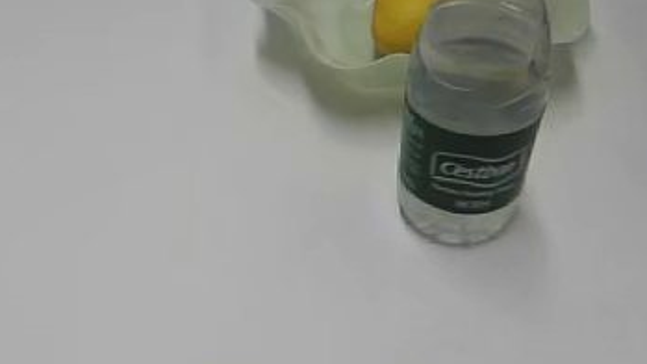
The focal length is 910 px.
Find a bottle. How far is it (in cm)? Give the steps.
Location: (479, 73)
Opposite edges: (409, 60), (548, 75)
Size in pixels = √((548 − 409)² + (75 − 60)²) = 140 px
Actual size ≈ 6.0 cm
Depth = focal length × actual size / size in pixels = 910 × 6.0 / 140 = 39.0 cm
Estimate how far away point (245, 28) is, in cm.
58.3
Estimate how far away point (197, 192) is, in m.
0.486
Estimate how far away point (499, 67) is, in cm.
38.4
